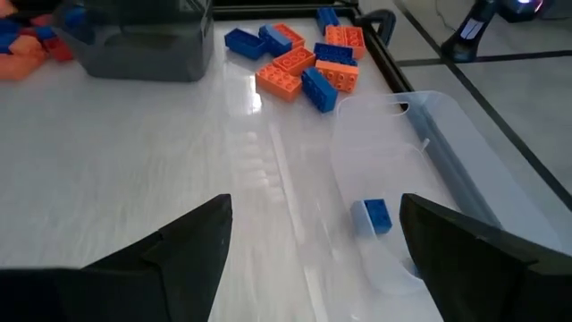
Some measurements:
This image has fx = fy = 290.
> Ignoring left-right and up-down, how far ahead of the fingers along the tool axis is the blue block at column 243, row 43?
0.408 meters
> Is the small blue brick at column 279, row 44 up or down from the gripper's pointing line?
up
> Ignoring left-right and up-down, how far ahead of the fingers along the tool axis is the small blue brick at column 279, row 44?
0.397 meters
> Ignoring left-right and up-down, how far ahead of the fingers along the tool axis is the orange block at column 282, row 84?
0.332 meters
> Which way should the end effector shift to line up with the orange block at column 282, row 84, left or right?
left
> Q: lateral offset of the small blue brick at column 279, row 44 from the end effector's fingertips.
left 0.019 meters
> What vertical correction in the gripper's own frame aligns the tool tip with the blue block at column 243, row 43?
up 0.069 meters
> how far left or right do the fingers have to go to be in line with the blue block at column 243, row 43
left 0.077 meters
